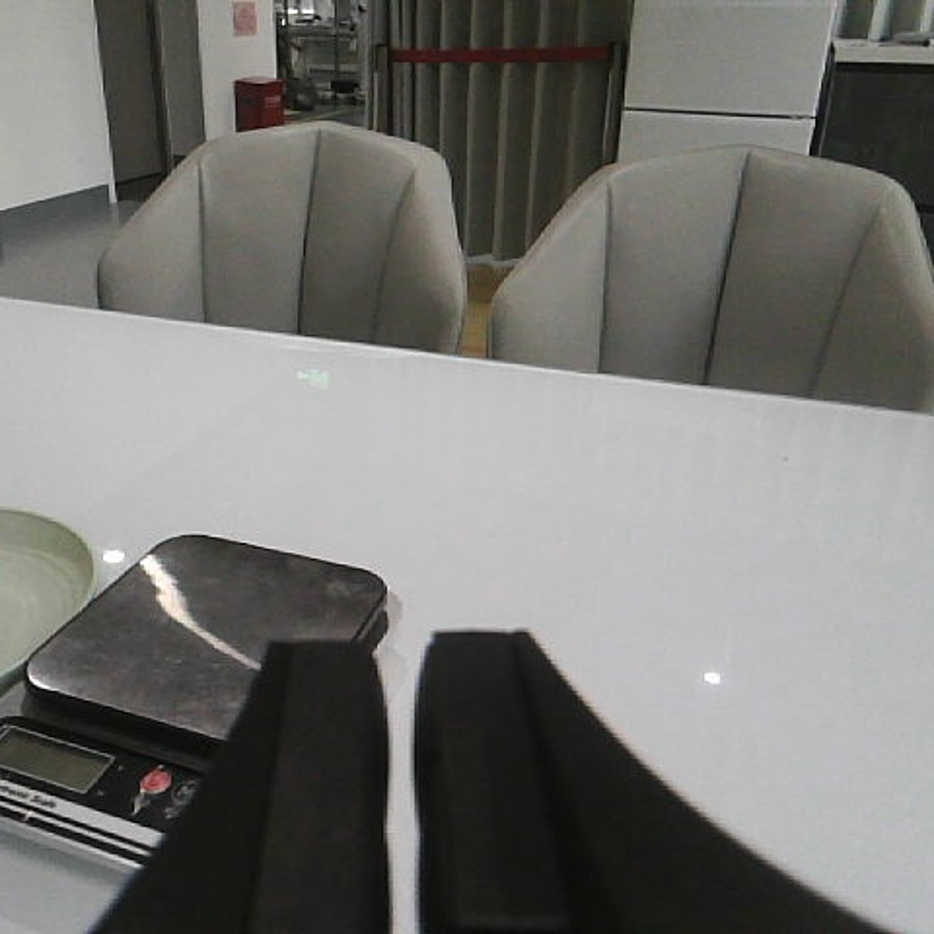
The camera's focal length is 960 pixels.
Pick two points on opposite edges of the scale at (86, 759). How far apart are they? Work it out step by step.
Physical span ≈ 19.6 cm
Edges: (11, 830), (302, 557)
Span in pixels = √((302 - 11)² + (830 - 557)²) = 399 px
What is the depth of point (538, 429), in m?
0.78
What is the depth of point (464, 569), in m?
0.59
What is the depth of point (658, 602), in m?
0.56
